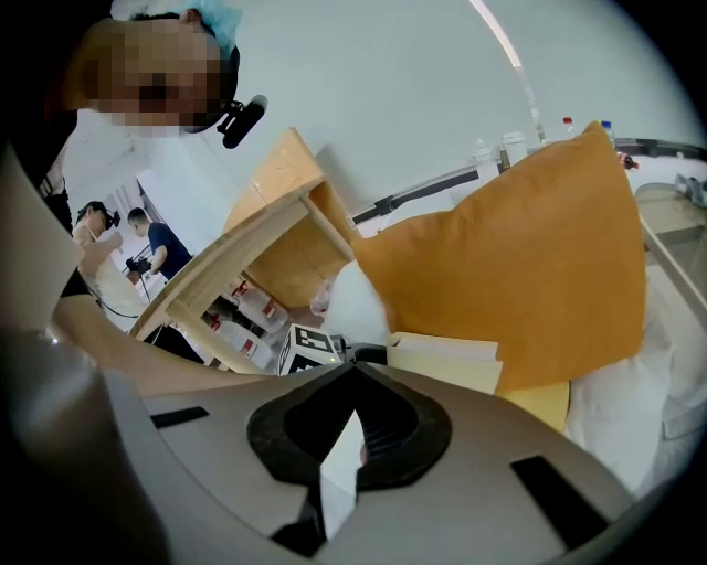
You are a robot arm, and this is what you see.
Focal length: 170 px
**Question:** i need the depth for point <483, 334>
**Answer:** Point <483, 334> is at a depth of 19.1 centimeters.

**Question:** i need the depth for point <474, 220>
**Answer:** Point <474, 220> is at a depth of 16.6 centimeters.

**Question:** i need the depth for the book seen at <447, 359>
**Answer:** The book seen at <447, 359> is at a depth of 19.1 centimeters.

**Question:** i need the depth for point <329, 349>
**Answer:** Point <329, 349> is at a depth of 20.5 centimeters.

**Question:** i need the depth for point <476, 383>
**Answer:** Point <476, 383> is at a depth of 18.1 centimeters.

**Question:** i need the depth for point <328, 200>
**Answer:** Point <328, 200> is at a depth of 67.0 centimeters.

